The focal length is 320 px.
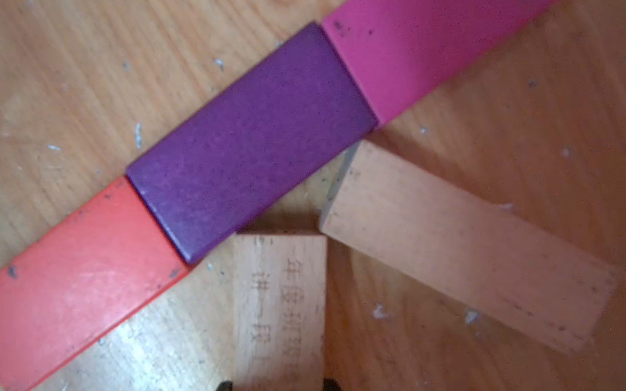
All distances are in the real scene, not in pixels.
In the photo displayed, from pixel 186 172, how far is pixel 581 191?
0.370 ft

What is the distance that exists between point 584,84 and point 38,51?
0.16 meters

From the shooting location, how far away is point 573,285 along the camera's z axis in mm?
89

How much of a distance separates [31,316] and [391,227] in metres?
0.10

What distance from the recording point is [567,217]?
102 millimetres

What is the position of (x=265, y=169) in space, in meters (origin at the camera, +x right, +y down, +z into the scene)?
(-0.013, -0.006, 0.080)

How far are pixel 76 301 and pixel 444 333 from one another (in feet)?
0.35

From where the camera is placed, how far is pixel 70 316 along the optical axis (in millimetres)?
76

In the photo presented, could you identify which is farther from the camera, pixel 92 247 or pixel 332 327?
pixel 332 327

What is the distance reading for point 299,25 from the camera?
0.09 metres

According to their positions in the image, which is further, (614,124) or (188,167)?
(614,124)

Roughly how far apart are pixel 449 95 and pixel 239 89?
60mm

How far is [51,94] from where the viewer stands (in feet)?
0.29

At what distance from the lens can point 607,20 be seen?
0.10m

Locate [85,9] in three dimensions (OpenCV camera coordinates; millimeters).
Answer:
(-66, -50, 88)

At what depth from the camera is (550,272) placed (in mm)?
88

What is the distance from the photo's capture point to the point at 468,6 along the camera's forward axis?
0.276ft

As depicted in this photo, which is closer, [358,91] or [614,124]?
[358,91]

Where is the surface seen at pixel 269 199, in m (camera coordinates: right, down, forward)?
(-0.011, 0.001, 0.080)

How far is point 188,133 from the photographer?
77 mm

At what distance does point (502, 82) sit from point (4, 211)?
0.15 metres
